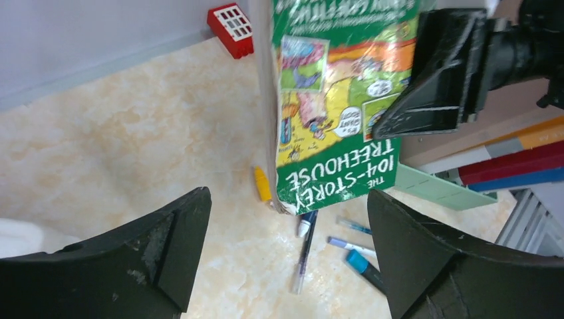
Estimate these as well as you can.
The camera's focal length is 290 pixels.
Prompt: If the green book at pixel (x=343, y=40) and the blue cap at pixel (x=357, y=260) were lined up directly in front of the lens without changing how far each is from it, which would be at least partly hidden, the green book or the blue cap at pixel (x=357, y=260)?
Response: the blue cap

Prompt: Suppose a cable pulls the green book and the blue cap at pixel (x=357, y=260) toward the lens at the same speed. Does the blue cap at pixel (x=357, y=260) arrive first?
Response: no

